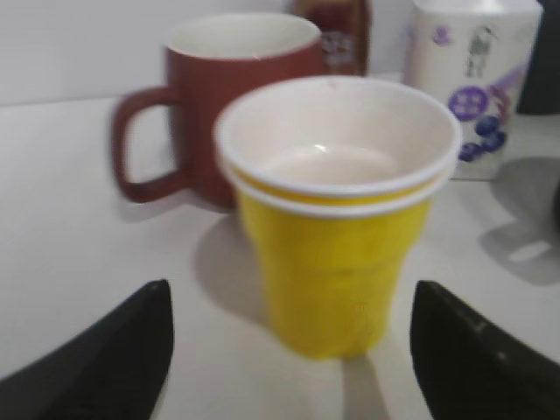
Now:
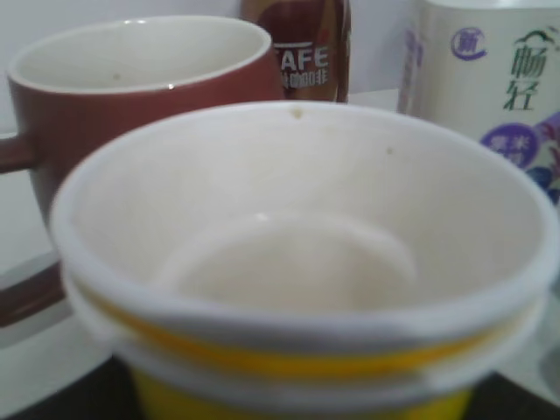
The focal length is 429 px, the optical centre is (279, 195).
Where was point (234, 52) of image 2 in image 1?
[292, 38]
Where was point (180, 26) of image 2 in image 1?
[255, 20]
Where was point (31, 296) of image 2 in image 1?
[164, 187]
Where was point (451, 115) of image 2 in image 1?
[432, 80]
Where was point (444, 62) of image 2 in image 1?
[427, 46]
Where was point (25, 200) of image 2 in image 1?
[133, 142]
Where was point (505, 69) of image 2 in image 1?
[465, 51]
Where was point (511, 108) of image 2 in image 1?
[469, 76]
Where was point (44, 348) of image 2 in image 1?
[170, 221]
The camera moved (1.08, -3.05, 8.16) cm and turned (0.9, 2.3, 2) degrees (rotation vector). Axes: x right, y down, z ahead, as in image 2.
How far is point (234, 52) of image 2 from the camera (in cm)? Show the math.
Match in image 1: (292, 38)
Lens distortion: small
Corrected for the turn = (292, 38) rotated by (-0.9, -2.3, -2) degrees = (269, 46)
Disparity in x = 269 - 234 = 35 px
Pixels from centre = 269 - 279 = -10 px
Depth = (focal length * move right - pixels from centre * move ahead) / disparity = (429 * 1.08 - (-10) * 8.16) / 35 = (463.32 - (-81.6)) / 35 = 544.92 / 35 = 15.6 cm
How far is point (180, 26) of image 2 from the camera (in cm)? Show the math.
Match in image 1: (255, 20)
Lens distortion: small
Corrected for the turn = (255, 20) rotated by (-0.9, -2.3, -2) degrees = (232, 28)
Disparity in x = 232 - 180 = 52 px
Pixels from centre = 232 - 279 = -47 px
Depth = (focal length * move right - pixels from centre * move ahead) / disparity = (429 * 1.08 - (-47) * 8.16) / 52 = (463.32 - (-383.52)) / 52 = 846.84 / 52 = 16.3 cm
